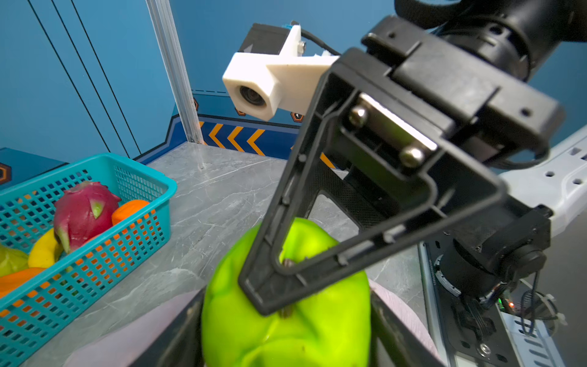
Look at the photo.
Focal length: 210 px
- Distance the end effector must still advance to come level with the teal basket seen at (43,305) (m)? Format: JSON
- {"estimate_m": 0.096}
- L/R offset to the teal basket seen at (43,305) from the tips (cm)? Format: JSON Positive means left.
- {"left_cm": 28.3}
